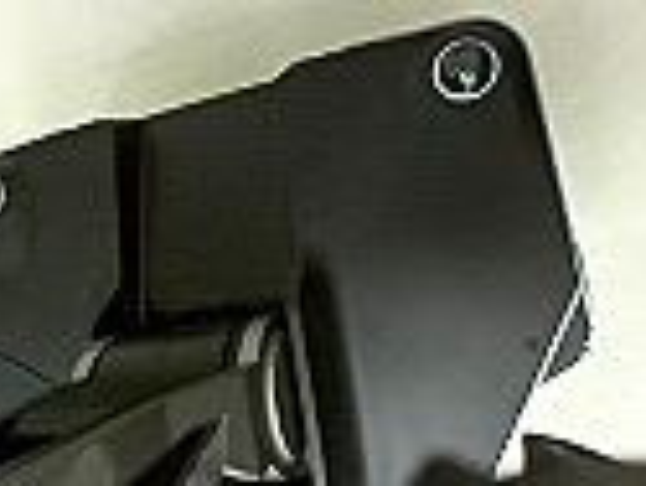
how far away is the spot at x=503, y=168 from the camera in this shot 39.4cm from the camera.
From this vantage point, how far off is the spot at x=307, y=452? 37.0cm.
Of the two, the spot at x=95, y=307 and the spot at x=436, y=266, which one is farther back? The spot at x=95, y=307, it's more distant.
From this vantage point, how far off is the spot at x=43, y=436? Its depth is about 25.9cm.
At what distance from the camera does the spot at x=441, y=105 appear? Roughly 40.7cm from the viewpoint.
How far away does the spot at x=395, y=193 sit from the point where this was shot? The depth is 41.0cm.
how far is it the spot at x=441, y=105 to the spot at x=436, y=266 Around 13.8cm, point to point.
How far are the spot at x=307, y=452 and the spot at x=95, y=307 from each other? roughly 26.8cm
